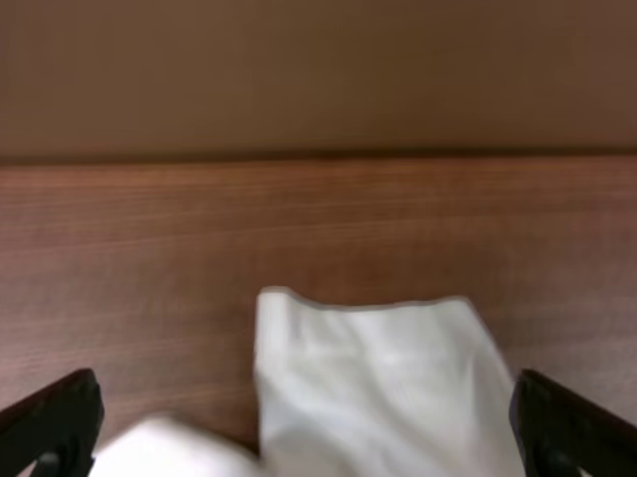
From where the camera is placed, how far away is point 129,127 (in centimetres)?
17.6

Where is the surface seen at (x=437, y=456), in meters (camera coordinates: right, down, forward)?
(0.049, 0.090, 0.177)

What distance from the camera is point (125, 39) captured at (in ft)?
0.431

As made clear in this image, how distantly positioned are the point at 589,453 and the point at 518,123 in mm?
168

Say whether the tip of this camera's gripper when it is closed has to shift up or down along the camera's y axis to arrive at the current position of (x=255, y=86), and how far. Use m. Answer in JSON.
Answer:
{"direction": "up", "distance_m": 0.091}

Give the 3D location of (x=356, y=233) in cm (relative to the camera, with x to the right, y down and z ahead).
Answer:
(1.8, -0.2, 20.5)

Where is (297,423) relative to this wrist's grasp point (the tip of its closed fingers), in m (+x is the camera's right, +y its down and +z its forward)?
(-0.006, 0.041, 0.079)

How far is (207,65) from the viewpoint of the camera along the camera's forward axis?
0.481 feet

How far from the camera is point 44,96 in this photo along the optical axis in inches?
5.99

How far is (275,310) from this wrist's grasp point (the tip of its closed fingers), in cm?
9.4

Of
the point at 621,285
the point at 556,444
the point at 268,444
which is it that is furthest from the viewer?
the point at 621,285

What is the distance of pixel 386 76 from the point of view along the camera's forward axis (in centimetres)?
16.3

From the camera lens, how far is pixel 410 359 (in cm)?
18.8

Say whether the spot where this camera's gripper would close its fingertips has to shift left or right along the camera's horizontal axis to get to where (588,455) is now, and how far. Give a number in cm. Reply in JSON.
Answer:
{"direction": "right", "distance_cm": 4.7}

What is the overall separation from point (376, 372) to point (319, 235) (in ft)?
0.218

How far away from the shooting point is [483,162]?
22.8 centimetres

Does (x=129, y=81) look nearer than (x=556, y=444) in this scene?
No

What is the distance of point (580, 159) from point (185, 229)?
8.33 inches

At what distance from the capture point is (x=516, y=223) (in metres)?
0.218

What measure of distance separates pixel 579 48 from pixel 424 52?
0.057 metres

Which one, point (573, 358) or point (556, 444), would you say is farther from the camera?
point (573, 358)

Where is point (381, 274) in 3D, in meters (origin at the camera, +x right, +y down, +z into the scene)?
(0.029, 0.017, 0.200)

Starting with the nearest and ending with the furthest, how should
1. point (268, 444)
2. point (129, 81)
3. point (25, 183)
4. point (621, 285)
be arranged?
1. point (129, 81)
2. point (268, 444)
3. point (25, 183)
4. point (621, 285)

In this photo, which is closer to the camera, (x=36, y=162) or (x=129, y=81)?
(x=129, y=81)

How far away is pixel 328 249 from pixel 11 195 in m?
0.146

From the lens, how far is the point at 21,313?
175mm

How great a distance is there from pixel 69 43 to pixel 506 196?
0.656 feet
